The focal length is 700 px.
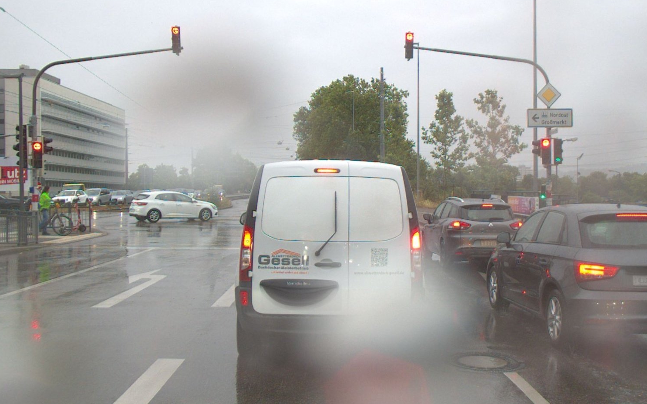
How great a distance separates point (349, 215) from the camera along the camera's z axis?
6135 mm

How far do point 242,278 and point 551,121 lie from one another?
19.3 metres

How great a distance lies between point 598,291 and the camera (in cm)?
650

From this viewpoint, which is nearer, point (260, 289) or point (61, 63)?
point (260, 289)

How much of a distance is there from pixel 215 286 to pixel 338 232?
1.16m

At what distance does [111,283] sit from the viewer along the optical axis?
1185cm

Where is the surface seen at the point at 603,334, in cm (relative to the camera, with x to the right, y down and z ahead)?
(262, 118, 647)

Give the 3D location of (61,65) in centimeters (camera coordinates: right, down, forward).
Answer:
(-860, -427, 2342)

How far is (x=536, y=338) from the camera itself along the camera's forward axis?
24.4ft

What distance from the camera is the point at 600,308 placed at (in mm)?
6399

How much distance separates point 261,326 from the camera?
6.10 meters

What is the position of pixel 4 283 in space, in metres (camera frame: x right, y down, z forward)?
(-8.27, 2.00, 18.57)

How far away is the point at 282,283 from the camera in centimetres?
615

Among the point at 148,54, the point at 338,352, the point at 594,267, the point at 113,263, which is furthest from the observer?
the point at 148,54

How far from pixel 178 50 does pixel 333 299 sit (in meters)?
18.5

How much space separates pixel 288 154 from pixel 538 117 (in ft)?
61.5

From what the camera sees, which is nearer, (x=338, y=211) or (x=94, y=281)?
(x=338, y=211)

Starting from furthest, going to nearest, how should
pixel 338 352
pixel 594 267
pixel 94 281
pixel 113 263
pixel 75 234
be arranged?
pixel 75 234, pixel 113 263, pixel 94 281, pixel 594 267, pixel 338 352

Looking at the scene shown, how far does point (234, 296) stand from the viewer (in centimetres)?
612

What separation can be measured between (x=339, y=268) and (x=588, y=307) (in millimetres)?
2387

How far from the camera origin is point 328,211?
20.2ft

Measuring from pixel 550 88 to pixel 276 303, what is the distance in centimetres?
1948

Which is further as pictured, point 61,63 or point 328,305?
point 61,63
